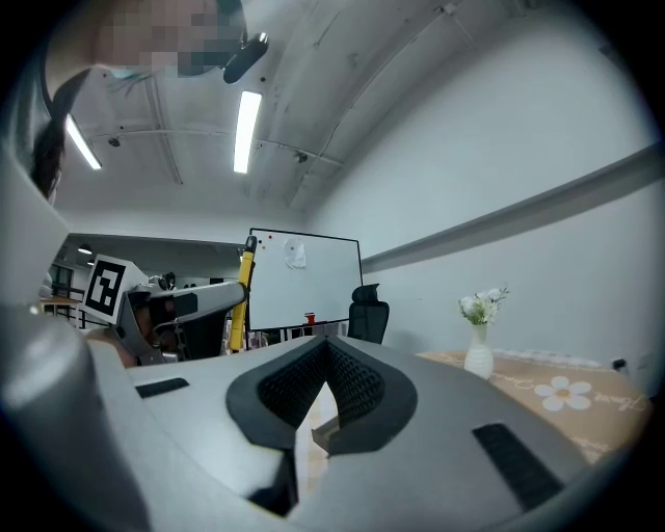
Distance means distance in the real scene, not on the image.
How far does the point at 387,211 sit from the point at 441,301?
100.0 cm

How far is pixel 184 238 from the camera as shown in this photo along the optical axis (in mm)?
2308

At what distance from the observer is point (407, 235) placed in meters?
1.301

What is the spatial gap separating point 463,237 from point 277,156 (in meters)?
2.735

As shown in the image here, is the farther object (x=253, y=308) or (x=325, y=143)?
(x=325, y=143)

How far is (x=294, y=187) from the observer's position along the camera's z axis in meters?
2.970

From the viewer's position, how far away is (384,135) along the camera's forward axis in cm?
150.5

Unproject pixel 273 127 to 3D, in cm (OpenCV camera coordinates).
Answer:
(-75.8, -182.3, 168.9)

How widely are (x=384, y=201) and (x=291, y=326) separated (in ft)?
5.068

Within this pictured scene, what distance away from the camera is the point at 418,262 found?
1350 mm

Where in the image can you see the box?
(324, 432)

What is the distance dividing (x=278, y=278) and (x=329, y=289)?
518 mm

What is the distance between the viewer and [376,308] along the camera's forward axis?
1.161 metres

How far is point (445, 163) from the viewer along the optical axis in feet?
3.142

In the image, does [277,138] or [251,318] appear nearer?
[251,318]

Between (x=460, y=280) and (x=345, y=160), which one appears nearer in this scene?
(x=460, y=280)

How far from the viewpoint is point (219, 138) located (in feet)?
5.641

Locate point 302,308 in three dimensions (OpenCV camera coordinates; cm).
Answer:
(-24.4, 43.5, 139.6)
